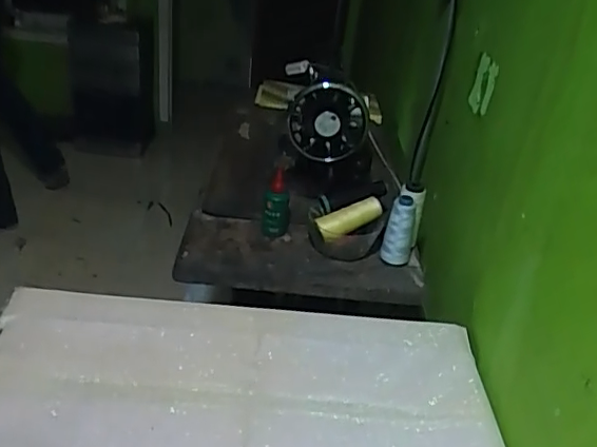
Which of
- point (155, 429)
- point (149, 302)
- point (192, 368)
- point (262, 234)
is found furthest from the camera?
point (262, 234)

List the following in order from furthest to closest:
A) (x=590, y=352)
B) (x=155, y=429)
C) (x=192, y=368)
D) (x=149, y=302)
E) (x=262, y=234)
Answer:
(x=262, y=234)
(x=149, y=302)
(x=192, y=368)
(x=155, y=429)
(x=590, y=352)

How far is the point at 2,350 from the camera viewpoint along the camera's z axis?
70.0 centimetres

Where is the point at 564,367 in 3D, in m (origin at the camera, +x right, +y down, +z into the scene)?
(0.254, 0.137, 0.566)

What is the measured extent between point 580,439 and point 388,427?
0.695ft

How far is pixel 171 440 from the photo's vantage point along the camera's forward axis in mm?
624

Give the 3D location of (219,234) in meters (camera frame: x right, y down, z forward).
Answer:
(-0.128, 0.018, 0.971)

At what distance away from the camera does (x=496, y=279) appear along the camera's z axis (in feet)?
2.413

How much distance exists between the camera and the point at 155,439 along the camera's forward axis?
2.046 feet

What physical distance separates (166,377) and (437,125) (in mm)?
634

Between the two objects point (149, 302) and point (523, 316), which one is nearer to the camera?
point (523, 316)

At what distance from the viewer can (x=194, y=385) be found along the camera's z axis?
0.692m

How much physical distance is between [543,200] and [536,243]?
4.6cm

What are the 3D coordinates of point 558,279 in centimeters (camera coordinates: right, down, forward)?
(26.1, 5.7, 59.7)

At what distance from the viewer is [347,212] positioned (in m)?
0.930

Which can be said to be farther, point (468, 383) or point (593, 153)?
point (468, 383)

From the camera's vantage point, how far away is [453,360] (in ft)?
2.443

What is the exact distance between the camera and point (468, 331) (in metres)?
0.794

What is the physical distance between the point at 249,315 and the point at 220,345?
0.204ft

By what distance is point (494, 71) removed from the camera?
805 mm

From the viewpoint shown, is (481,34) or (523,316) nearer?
(523,316)

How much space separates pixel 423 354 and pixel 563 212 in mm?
261

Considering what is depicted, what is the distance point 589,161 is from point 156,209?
6.805 feet
